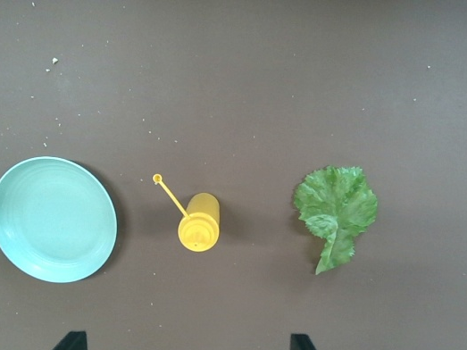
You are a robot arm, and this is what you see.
[request] As a diptych made by cutting this image in two, which panel shows the green lettuce leaf, left or right?
[reply] Right
[request] To guide a person at the camera from the yellow squeeze bottle at (199, 231) to the green lettuce leaf, do I say go left or right?
[reply] Right
[request] Pushing it away from the image centre, which direction does the mint-green plate at (53, 212) go: left or right?
[reply] Left
